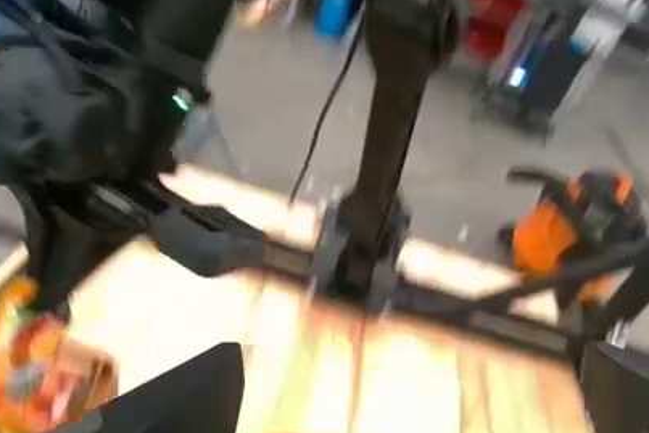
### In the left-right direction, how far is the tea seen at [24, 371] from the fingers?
0.194 meters to the left

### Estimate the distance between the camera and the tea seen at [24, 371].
Approximately 0.274 meters

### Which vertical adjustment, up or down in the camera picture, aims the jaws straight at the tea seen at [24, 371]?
Down

